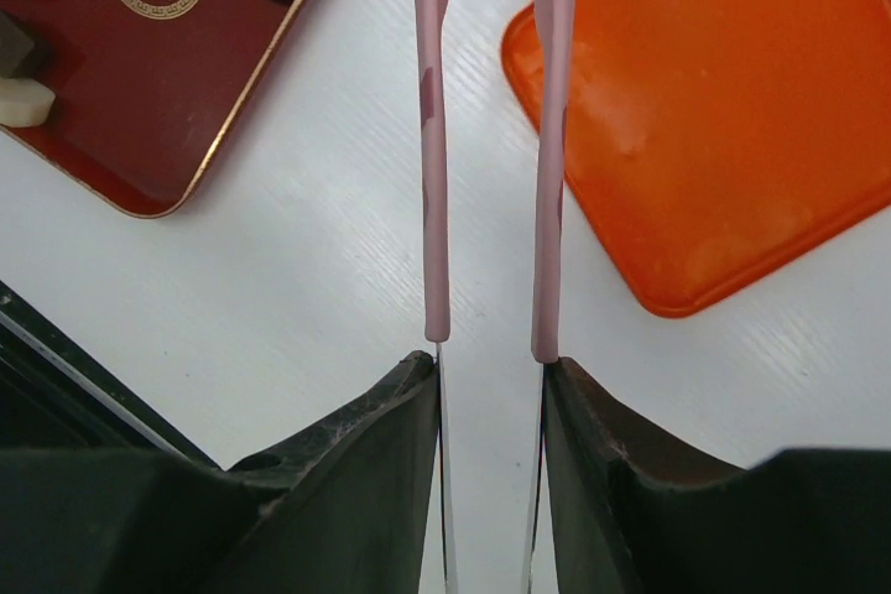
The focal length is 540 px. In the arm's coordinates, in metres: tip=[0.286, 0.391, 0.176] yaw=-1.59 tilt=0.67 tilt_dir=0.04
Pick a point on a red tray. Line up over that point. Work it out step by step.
Red tray: at (151, 71)
Where the gripper would land: (508, 270)
Error right in the image ~ -0.198 m
Error up in the image ~ 0.109 m
Image right, in the arm's axes = (cos(yaw), sin(yaw)) = (cos(-1.59), sin(-1.59)) = (-0.019, -1.000)
Image up, in the arm's axes = (-sin(yaw), cos(yaw)) = (1.000, -0.019)
Move = error right * image right + error up * image up = -0.198 * (-0.019, -1.000) + 0.109 * (1.000, -0.019) = (0.113, 0.196) m
New position = tip + move = (0.286, 0.391) + (0.113, 0.196) = (0.399, 0.587) m
Distance to move = sqrt(0.113**2 + 0.196**2) = 0.226 m
Lined up already (within 0.02 m)? 0.226 >= 0.02, so no
